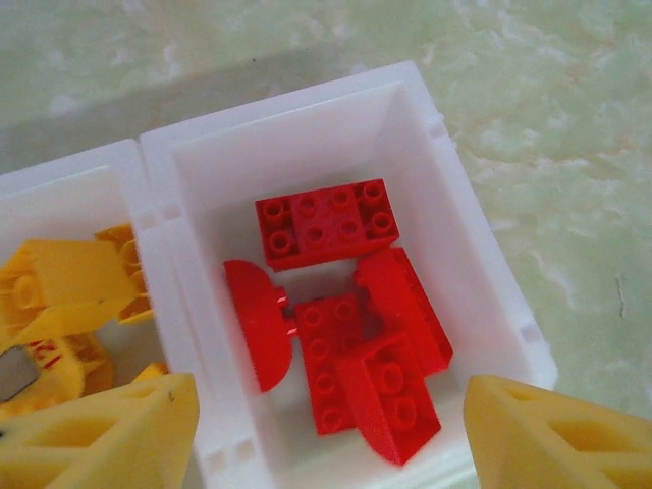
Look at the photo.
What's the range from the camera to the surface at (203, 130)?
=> The camera is 16 centimeters from the surface at (203, 130).
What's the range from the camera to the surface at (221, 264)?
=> The camera is 20 centimeters from the surface at (221, 264).
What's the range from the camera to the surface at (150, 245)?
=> The camera is 15 centimeters from the surface at (150, 245).
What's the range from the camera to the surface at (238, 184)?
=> The camera is 20 centimeters from the surface at (238, 184).
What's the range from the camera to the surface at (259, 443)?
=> The camera is 13 centimeters from the surface at (259, 443).
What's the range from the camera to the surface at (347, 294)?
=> The camera is 20 centimeters from the surface at (347, 294).
